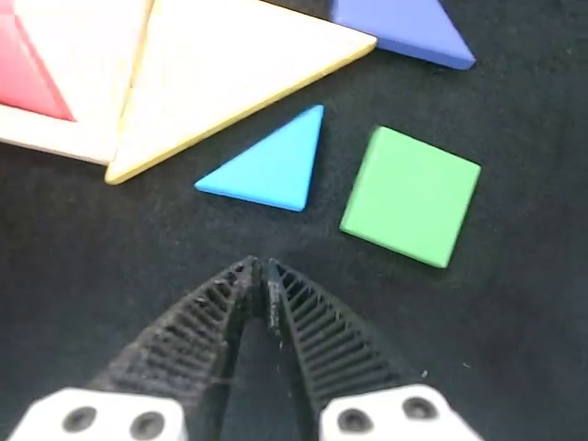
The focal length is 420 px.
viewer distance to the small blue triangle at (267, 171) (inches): 5.1
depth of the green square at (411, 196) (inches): 5.1
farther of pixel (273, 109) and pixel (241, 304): pixel (273, 109)
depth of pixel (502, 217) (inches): 5.6
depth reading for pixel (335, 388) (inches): 3.3
